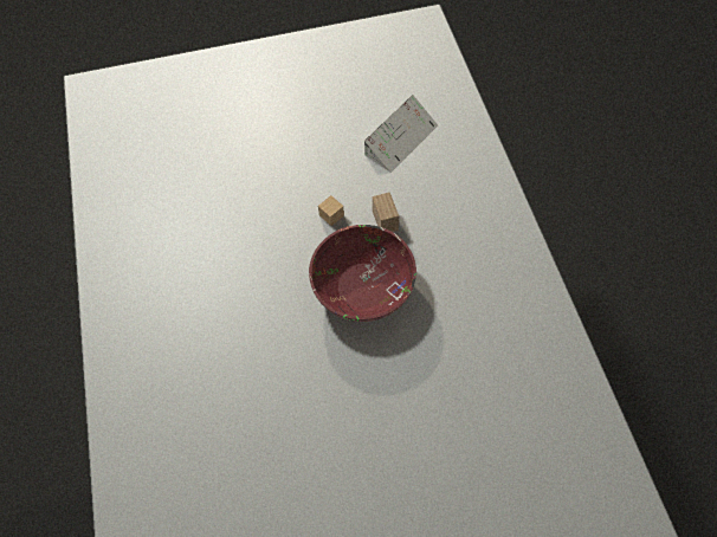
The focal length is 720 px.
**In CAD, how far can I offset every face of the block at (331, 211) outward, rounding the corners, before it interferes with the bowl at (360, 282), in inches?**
1.6 in

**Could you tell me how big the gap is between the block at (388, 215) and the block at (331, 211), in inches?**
1.6 in

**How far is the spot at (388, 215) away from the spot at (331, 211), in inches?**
3.2 in

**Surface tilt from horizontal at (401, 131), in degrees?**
34 degrees

